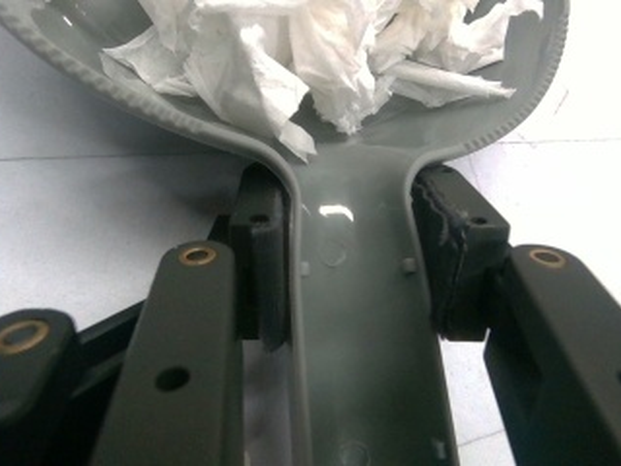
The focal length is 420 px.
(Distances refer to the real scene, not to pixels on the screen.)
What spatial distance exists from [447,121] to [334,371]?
6.8 centimetres

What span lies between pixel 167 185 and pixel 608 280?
0.150m

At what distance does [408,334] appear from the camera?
8.0 cm

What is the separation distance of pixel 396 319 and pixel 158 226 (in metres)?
0.064

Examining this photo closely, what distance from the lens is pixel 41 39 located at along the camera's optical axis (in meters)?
0.072

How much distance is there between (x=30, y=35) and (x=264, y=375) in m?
0.084

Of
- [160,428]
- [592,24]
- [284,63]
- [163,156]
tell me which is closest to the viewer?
[160,428]

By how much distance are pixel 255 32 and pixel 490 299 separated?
6.9cm

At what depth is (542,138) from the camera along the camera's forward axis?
15.8cm

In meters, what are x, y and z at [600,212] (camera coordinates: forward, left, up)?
(0.155, -0.110, 0.008)

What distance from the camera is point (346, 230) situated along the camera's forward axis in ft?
0.293

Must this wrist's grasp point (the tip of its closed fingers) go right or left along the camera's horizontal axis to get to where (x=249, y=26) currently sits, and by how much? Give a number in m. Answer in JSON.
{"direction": "left", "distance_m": 0.019}

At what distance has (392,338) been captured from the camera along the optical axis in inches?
3.12

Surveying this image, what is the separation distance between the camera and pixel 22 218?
3.92 inches

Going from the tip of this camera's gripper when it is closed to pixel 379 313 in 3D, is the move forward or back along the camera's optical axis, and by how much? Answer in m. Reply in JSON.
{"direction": "back", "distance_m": 0.026}

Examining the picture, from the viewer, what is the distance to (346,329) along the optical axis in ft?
0.263

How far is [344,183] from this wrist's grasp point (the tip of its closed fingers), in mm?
16

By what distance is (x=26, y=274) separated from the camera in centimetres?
9.6

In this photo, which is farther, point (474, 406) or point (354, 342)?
point (474, 406)

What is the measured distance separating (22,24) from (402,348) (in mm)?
87

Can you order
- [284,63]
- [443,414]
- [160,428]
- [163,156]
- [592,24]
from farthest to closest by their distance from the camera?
1. [592,24]
2. [163,156]
3. [284,63]
4. [443,414]
5. [160,428]

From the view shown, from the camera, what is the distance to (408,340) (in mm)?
79

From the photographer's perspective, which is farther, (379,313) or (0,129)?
(0,129)

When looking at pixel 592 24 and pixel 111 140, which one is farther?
pixel 592 24

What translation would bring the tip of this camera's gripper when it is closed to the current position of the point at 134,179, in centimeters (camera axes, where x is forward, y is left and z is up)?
(0.3, 5.3, 0.9)

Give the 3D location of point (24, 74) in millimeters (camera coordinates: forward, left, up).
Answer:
(110, 74, 41)

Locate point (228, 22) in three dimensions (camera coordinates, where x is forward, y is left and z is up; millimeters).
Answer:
(85, 16, 42)
